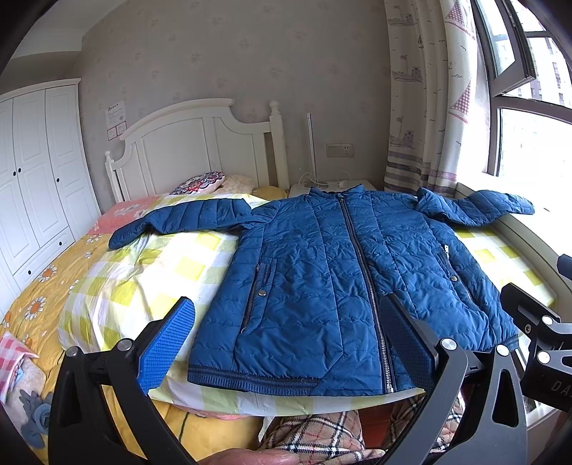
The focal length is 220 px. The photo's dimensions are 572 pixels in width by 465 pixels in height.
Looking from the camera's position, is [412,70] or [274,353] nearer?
[274,353]

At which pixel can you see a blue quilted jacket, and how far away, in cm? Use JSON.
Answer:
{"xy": [322, 272], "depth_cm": 37.7}

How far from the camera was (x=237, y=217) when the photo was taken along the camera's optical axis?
1.921 ft

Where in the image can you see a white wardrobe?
[36, 172]

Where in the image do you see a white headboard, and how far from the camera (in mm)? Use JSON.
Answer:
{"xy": [200, 143], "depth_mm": 1312}

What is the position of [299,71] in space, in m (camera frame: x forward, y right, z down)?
(1.079, 0.075, -1.018)

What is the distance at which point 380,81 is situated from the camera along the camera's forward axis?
1.055 meters

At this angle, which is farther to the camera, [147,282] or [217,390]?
[147,282]

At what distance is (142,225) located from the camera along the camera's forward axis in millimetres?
503

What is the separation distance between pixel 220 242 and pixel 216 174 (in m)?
0.843

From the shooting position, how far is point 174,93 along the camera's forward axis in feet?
3.822

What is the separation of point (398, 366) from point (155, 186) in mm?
1816

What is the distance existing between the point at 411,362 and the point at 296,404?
8.61 inches

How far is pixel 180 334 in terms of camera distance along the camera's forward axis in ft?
0.295

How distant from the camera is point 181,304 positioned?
0.096 m

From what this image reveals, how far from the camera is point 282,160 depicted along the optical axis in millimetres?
1341

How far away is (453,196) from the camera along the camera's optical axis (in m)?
0.691

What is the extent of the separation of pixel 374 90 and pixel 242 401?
1.553 meters

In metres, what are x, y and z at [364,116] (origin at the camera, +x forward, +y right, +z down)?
(1.192, 0.489, -0.759)

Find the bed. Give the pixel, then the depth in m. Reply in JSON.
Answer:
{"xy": [150, 279], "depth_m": 0.369}

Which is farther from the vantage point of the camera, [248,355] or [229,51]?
[229,51]
